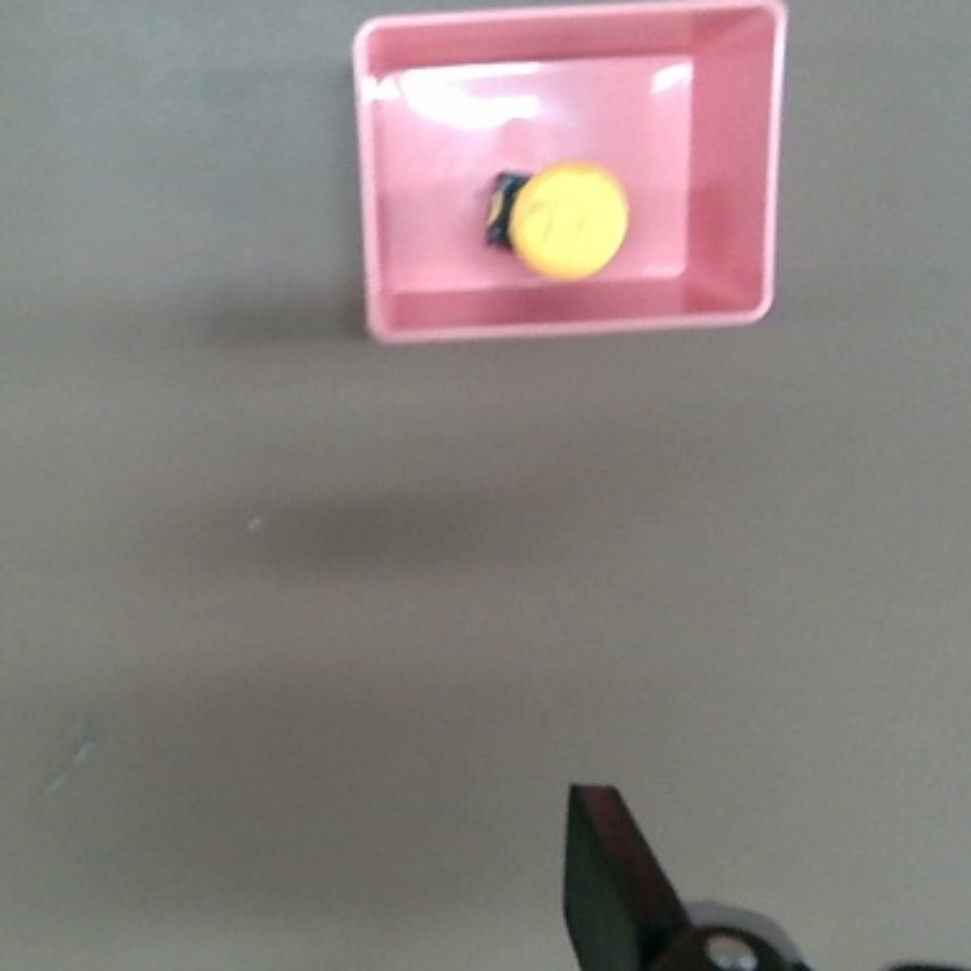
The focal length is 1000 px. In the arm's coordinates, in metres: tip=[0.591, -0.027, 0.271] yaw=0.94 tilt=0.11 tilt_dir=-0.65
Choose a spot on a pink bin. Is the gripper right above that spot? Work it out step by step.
Pink bin: pixel (395, 193)
Going straight down, the gripper lands at: (319, 440)
Error right in the picture ≈ 0.034 m
Error up in the picture ≈ 0.105 m
Picture right, in the arm's axes = (cos(yaw), sin(yaw)) = (cos(0.94), sin(0.94)) = (0.590, 0.808)
Picture up, in the arm's axes = (-sin(yaw), cos(yaw)) = (-0.808, 0.590)
Move = error right · picture right + error up · picture up = 0.034 · (0.590, 0.808) + 0.105 · (-0.808, 0.590) = (-0.065, 0.089) m
Target = tip + move = (0.591, -0.027) + (-0.065, 0.089) = (0.526, 0.062) m
Length of the move = √((-0.065)² + 0.089²) = 0.110 m
Lined up (within 0.02 m)? 0.110 ≥ 0.02, so no
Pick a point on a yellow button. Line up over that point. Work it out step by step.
Yellow button: pixel (570, 219)
Going straight down, the gripper lands at: (319, 440)
Error right in the picture ≈ 0.088 m
Error up in the picture ≈ 0.094 m
Picture right, in the arm's axes = (cos(yaw), sin(yaw)) = (cos(0.94), sin(0.94)) = (0.590, 0.808)
Picture up, in the arm's axes = (-sin(yaw), cos(yaw)) = (-0.808, 0.590)
Move = error right · picture right + error up · picture up = 0.088 · (0.590, 0.808) + 0.094 · (-0.808, 0.590) = (-0.024, 0.127) m
Target = tip + move = (0.591, -0.027) + (-0.024, 0.127) = (0.567, 0.100) m
Length of the move = √((-0.024)² + 0.127²) = 0.129 m
Lined up before moving (within 0.02 m)? 0.129 ≥ 0.02, so no
